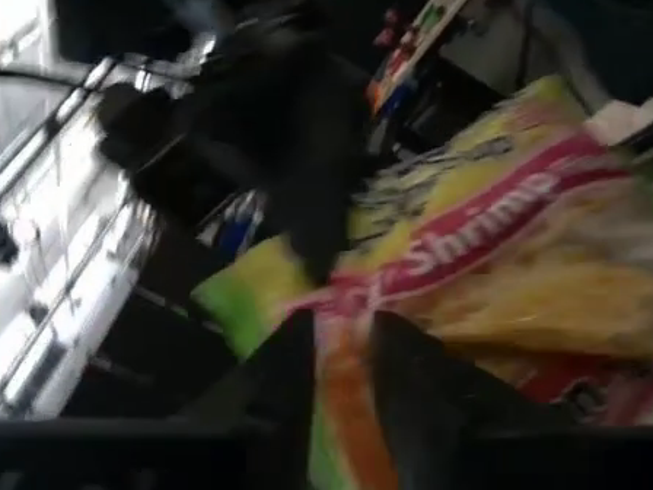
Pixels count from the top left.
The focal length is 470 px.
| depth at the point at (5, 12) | 3.24 m |
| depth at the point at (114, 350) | 3.96 m |
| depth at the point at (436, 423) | 0.07 m |
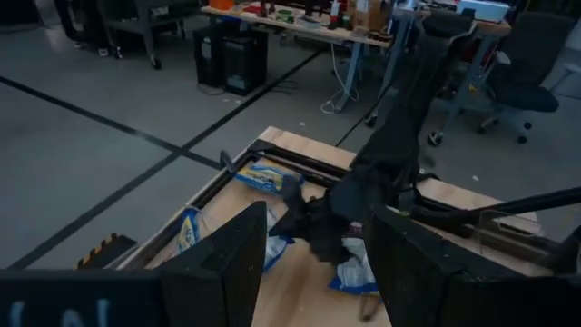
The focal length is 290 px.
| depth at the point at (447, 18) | 0.46 m |
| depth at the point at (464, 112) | 3.16 m |
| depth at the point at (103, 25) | 3.37 m |
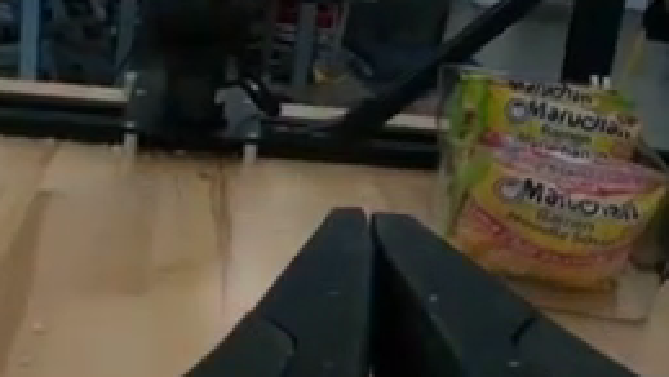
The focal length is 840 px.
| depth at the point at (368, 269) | 0.09 m |
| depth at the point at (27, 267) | 0.53 m |
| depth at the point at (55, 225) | 0.59 m |
